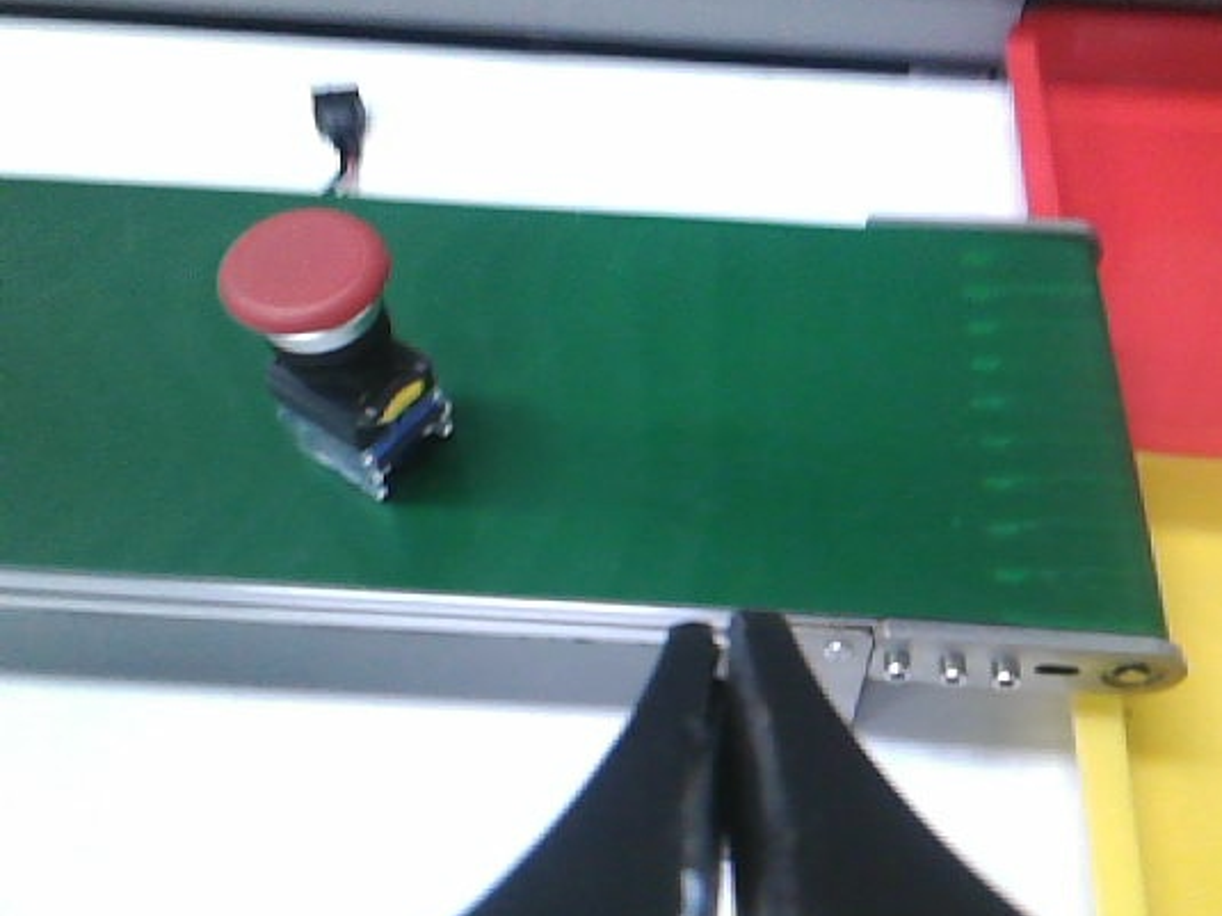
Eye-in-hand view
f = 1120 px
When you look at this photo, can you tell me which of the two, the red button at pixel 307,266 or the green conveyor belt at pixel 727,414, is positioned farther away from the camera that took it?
The green conveyor belt.
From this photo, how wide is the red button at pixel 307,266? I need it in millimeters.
About 38 mm.
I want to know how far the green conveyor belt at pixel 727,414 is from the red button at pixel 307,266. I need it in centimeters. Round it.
About 12 cm.
